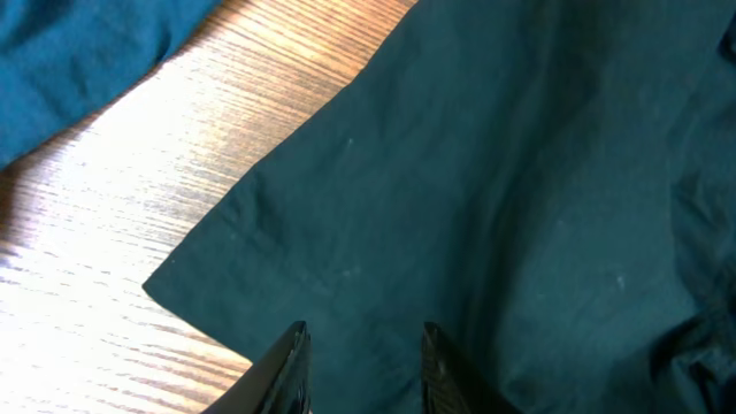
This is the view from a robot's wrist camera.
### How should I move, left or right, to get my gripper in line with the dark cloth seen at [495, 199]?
The dark cloth seen at [495, 199]? right.

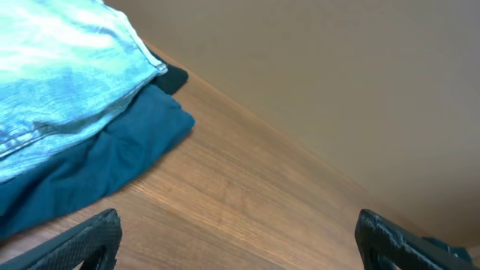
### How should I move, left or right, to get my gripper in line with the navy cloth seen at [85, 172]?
The navy cloth seen at [85, 172]? left.

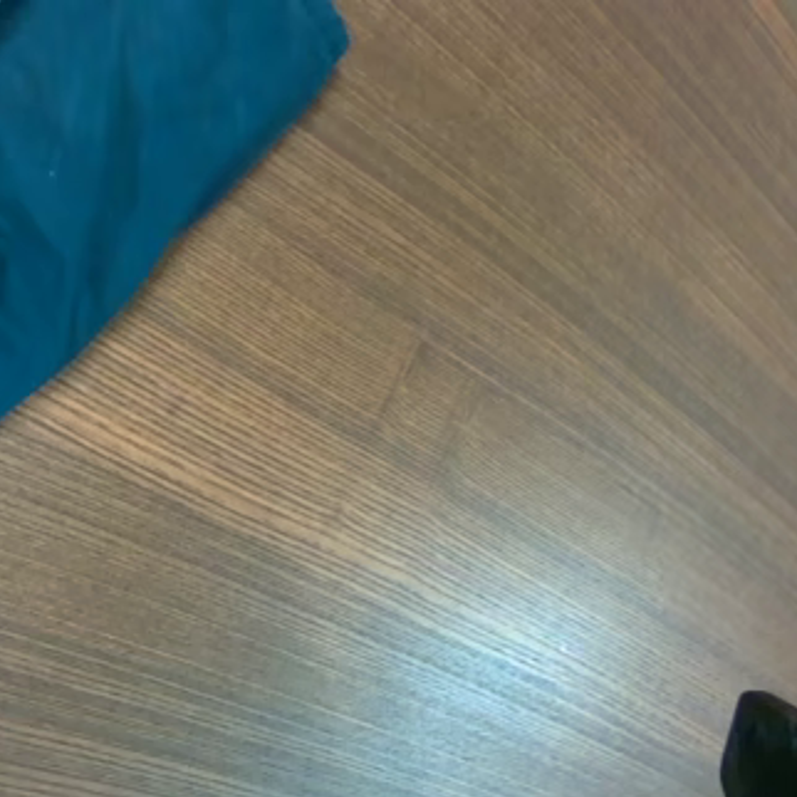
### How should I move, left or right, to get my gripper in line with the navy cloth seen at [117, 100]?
The navy cloth seen at [117, 100]? left.

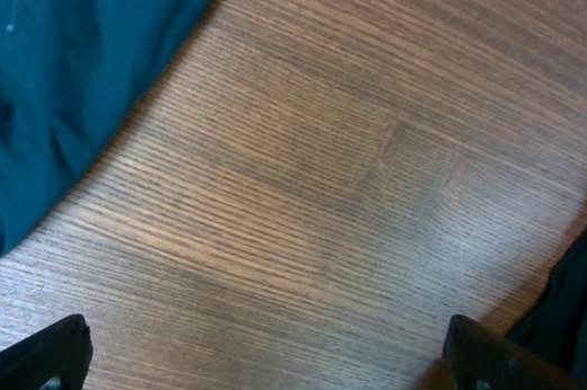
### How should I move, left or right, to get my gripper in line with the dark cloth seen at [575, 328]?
The dark cloth seen at [575, 328]? right.

